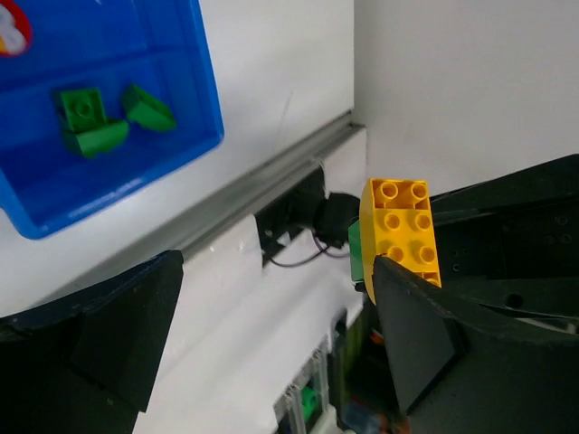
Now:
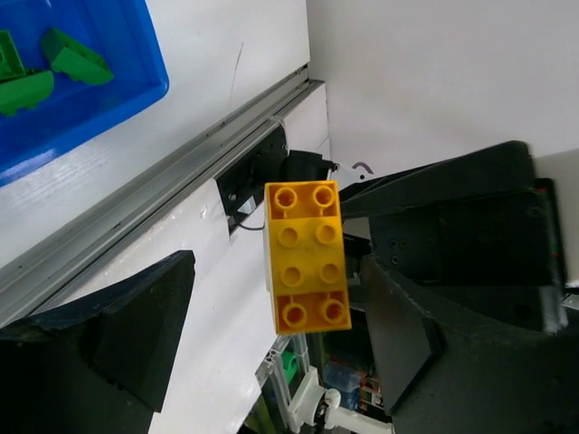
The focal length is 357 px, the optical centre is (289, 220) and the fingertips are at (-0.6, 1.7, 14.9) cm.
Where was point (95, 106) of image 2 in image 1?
[159, 151]
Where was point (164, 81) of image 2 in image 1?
[220, 133]
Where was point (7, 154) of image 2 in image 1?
[84, 191]
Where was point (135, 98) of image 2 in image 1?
[194, 147]
